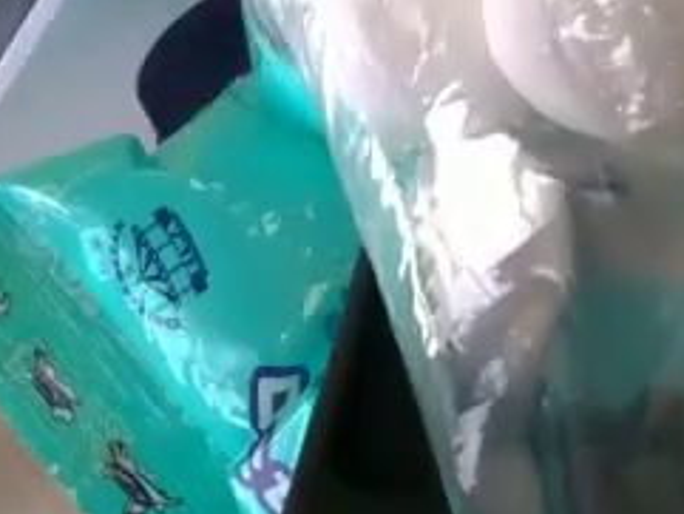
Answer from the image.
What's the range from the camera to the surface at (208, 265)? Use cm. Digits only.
12.3
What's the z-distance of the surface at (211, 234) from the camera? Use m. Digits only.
0.124
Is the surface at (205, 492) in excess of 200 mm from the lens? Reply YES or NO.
NO
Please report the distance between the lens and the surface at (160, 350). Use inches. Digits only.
5.0
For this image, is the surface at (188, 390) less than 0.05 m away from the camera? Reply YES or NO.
NO
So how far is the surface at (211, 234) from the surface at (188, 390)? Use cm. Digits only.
2.1
